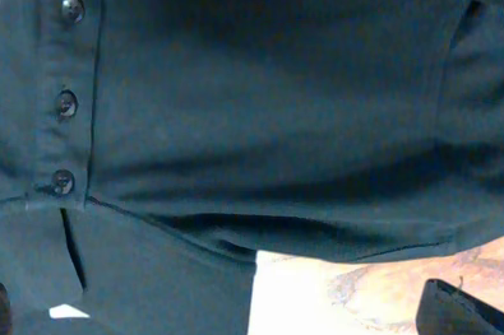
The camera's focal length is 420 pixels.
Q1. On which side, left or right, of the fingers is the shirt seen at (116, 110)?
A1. Left

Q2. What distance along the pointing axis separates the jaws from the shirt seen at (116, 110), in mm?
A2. 131 mm

